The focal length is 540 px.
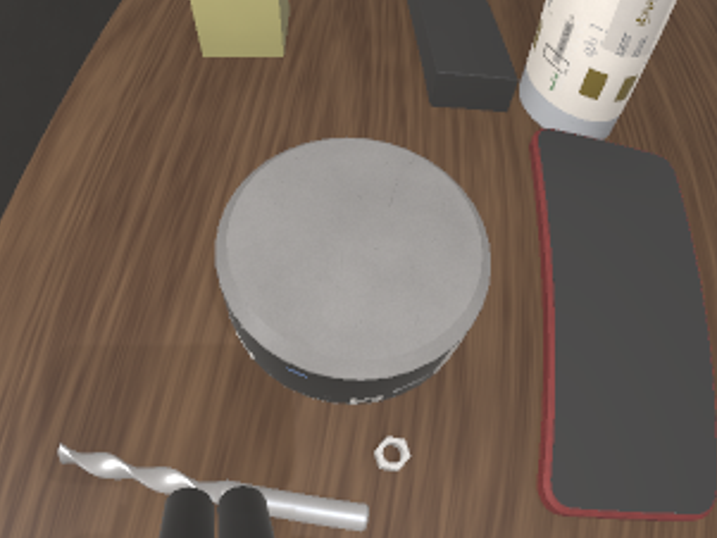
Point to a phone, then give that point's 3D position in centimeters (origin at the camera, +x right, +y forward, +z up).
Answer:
(620,336), at (9.7, 18.3, -2.2)

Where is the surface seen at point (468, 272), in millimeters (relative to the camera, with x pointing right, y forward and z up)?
(32, 158, -1)

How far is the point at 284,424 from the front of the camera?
16.6 centimetres

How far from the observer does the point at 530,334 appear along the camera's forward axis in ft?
0.621

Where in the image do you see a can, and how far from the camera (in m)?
(351, 267), 0.155 m

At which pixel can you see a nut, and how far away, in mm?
(403, 453), 161 mm

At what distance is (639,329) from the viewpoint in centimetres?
18.5

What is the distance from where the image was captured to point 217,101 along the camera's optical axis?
0.232 meters

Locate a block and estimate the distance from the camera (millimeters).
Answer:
(458, 36), 234 millimeters

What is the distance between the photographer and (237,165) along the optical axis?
0.214m

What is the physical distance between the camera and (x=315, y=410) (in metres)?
0.170

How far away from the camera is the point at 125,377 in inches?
6.62

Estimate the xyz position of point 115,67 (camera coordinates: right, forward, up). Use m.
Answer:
(-0.118, 0.242, 0.105)

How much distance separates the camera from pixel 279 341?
0.473 feet

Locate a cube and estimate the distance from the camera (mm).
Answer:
(241,3), 220 mm
